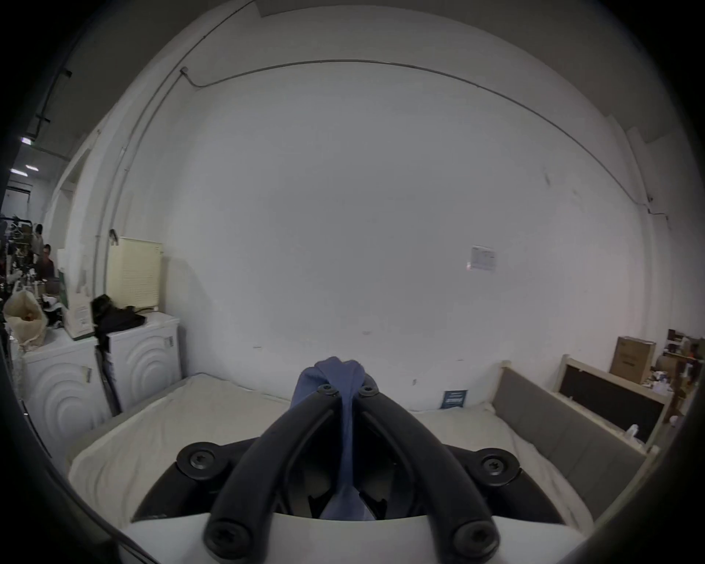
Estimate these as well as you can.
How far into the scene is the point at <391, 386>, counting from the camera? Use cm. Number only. 114
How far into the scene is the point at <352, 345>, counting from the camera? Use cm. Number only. 114
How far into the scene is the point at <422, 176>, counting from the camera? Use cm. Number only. 112
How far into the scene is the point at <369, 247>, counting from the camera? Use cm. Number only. 114
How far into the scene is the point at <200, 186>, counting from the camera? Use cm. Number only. 116
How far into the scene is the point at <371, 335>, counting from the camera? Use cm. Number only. 114
